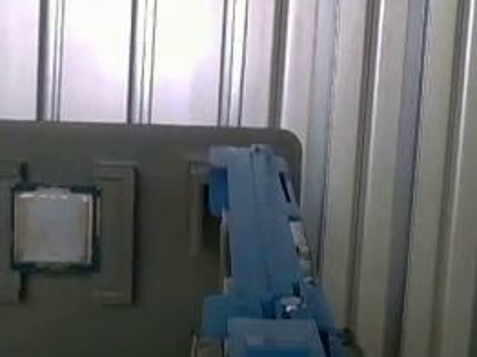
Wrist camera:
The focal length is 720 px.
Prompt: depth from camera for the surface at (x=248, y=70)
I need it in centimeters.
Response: 31.2 cm

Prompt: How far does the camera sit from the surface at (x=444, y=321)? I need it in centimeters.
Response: 33.2 cm

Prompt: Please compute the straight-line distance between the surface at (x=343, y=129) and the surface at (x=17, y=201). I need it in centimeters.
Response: 14.2 cm

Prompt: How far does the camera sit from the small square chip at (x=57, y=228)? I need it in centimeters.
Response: 29.6 cm

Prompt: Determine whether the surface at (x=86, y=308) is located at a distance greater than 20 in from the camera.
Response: No

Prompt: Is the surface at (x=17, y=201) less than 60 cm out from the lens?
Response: Yes

